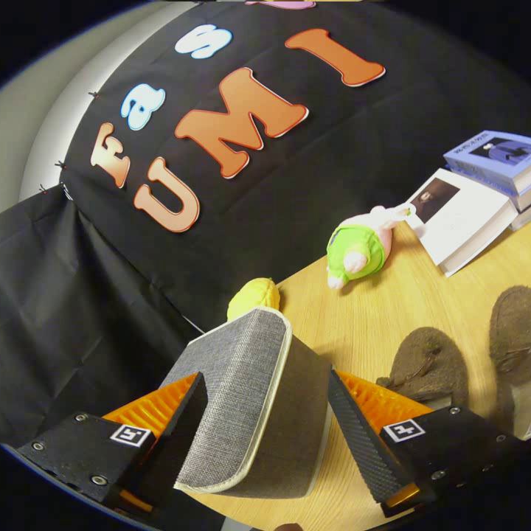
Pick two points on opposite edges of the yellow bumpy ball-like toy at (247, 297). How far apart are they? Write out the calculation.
Actual size ≈ 13.0 cm
Edges: (229, 302), (278, 291)
Size in pixels = √((278 - 229)² + (302 - 291)²) = 50 px
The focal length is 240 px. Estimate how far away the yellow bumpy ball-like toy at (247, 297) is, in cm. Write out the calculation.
Distance from the camera = focal length × actual size / size in pixels = 240 × 13.0 / 50 = 62.4 cm
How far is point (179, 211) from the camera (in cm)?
83.3
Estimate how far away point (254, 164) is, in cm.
65.2
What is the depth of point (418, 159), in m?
0.50
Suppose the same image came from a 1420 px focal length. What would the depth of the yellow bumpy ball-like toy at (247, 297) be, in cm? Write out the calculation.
Distance from the camera = focal length × actual size / size in pixels = 1420 × 13.0 / 50 = 369.2 cm
